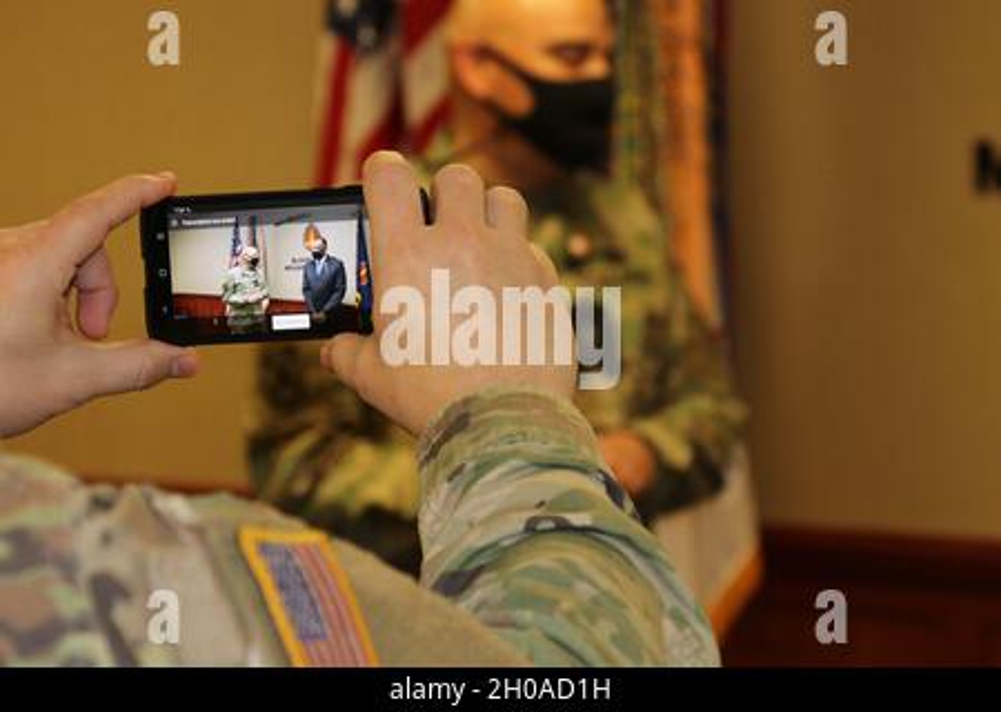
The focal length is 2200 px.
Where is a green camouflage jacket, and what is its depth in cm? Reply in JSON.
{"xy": [650, 390], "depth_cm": 249.2}
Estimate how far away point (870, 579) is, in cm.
362.6
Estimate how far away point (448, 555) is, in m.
1.096
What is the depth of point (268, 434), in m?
2.384
